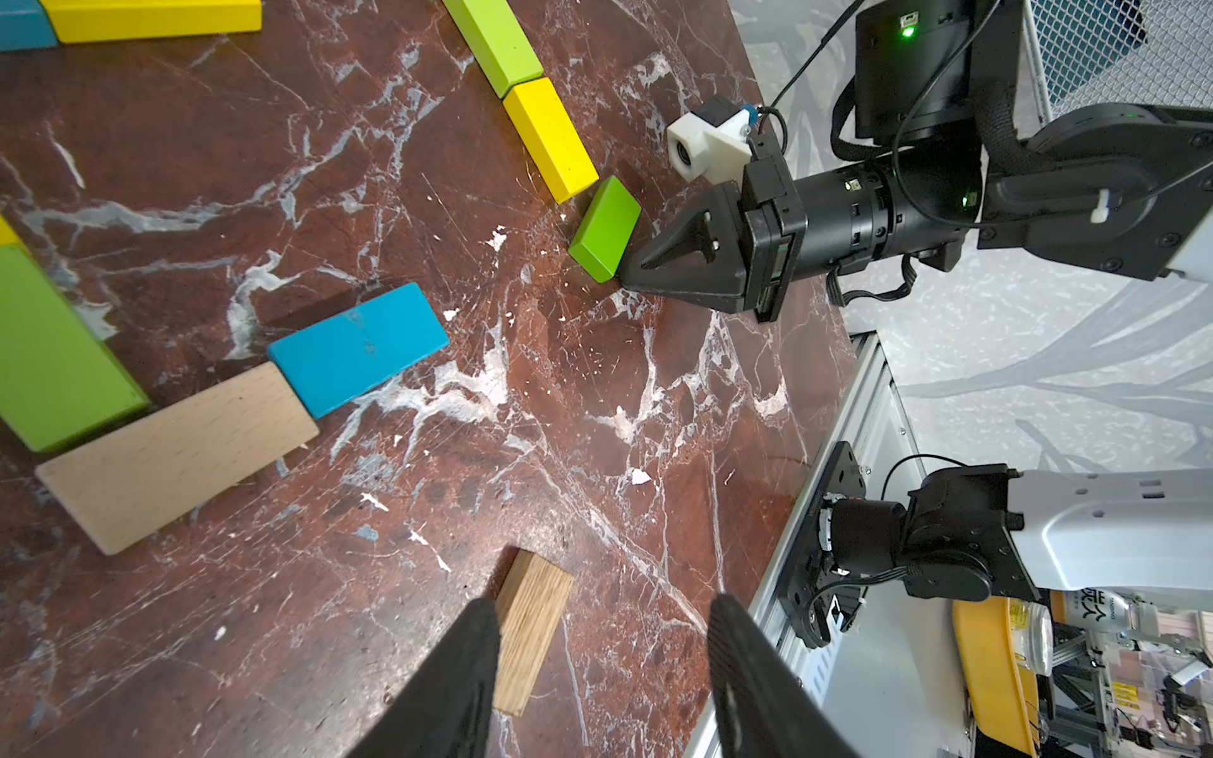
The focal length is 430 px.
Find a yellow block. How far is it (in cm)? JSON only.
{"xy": [550, 138], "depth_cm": 24.7}
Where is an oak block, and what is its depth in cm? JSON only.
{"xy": [531, 630], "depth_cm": 20.0}
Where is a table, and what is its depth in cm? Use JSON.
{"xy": [656, 406], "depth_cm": 29.7}
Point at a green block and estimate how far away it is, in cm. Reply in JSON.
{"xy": [604, 229], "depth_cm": 26.6}
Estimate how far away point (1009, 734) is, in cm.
61.2
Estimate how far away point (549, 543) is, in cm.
22.8
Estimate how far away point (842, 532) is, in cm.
38.7
